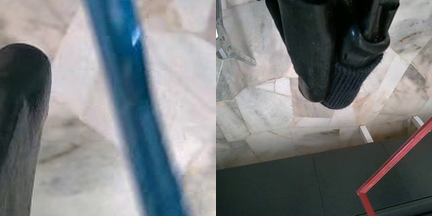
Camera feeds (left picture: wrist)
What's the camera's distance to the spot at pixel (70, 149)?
About 76.8cm.
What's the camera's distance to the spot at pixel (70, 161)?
About 75.7cm.
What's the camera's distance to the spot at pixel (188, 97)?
About 77.3cm.
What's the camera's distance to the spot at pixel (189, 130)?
About 74.9cm.
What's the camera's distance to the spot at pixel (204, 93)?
About 77.0cm.
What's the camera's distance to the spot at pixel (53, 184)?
About 74.4cm.
